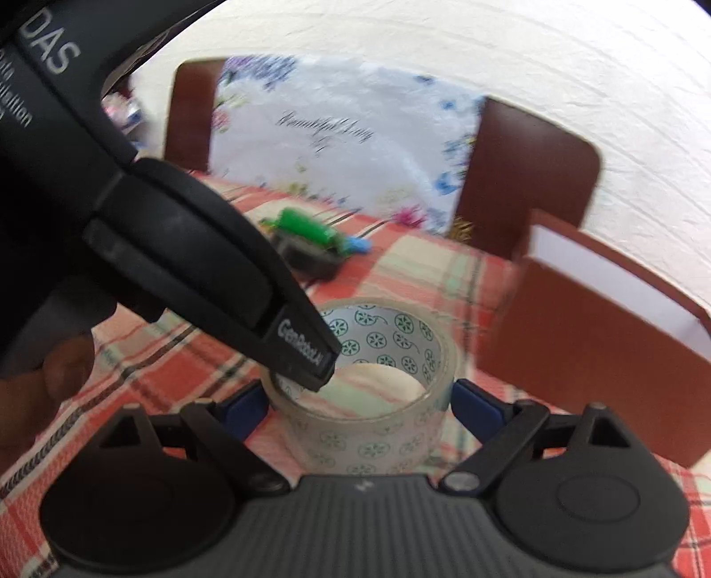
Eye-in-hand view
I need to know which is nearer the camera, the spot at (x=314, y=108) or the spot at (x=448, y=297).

spot at (x=448, y=297)

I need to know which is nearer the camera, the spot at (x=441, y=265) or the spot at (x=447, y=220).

spot at (x=441, y=265)

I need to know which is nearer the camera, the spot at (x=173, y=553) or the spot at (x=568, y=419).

spot at (x=173, y=553)

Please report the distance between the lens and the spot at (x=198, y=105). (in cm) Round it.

50

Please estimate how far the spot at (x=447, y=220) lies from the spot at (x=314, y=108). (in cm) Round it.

28

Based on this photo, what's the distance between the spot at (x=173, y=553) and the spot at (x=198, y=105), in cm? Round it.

71

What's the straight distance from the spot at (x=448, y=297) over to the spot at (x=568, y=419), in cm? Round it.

26

